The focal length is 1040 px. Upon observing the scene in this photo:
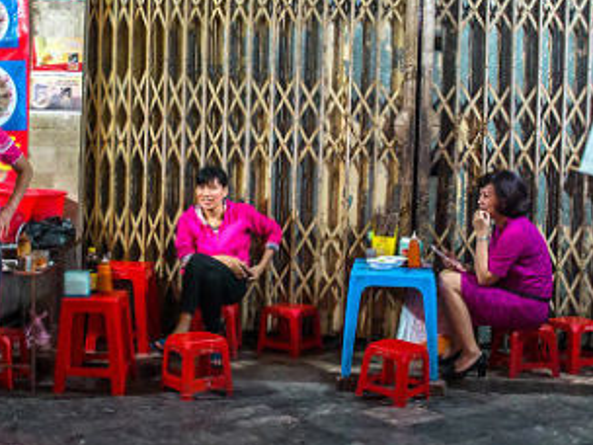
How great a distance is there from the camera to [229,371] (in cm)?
648

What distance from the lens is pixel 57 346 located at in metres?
6.46

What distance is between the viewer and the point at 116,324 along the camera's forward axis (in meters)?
6.42

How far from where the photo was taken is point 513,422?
613 cm

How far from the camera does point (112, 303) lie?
639cm

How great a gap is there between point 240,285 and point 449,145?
191cm

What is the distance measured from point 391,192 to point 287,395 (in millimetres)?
1912

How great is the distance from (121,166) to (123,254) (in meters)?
0.67

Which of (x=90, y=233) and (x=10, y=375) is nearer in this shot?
(x=10, y=375)

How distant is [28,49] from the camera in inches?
299

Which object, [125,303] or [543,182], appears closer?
[125,303]

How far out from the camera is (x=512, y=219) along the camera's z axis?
695 cm

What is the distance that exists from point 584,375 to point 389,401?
157cm

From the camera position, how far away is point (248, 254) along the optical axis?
7.34 meters

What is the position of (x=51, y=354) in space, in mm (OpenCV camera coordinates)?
(-1586, 848, 6682)

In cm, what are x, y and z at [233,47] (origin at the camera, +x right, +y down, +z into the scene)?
(-48, -132, 773)

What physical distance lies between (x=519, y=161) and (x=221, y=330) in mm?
2558

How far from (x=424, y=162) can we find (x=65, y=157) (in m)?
2.66

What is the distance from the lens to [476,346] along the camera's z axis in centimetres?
698

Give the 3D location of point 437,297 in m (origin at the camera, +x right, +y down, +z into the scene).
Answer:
(0.94, 0.50, 7.05)

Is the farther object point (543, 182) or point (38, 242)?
point (543, 182)
